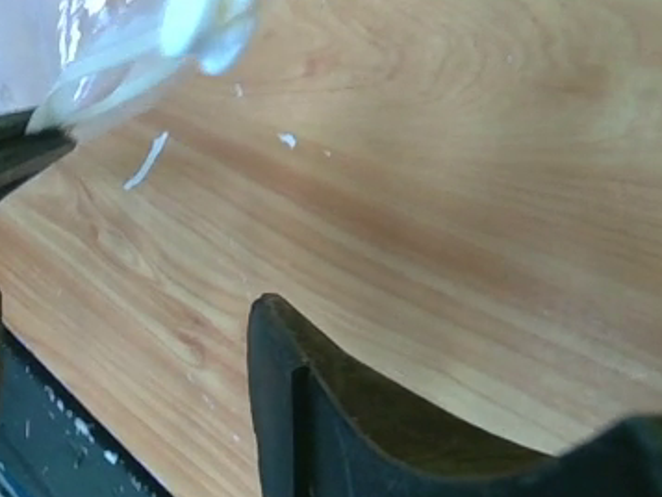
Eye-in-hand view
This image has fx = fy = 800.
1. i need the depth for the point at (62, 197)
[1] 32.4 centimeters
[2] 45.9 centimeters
[1] 32.4 centimeters
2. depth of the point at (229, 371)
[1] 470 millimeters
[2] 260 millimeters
[2] 260 millimeters
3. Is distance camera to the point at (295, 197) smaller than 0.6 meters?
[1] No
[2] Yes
[2] Yes
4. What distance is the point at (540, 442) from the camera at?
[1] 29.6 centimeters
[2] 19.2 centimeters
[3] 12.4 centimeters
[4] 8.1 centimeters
[2] 19.2 centimeters
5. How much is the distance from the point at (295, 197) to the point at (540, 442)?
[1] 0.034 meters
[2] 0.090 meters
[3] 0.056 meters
[2] 0.090 meters
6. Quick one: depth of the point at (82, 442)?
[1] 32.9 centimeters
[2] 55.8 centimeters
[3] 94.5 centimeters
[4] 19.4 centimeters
[1] 32.9 centimeters
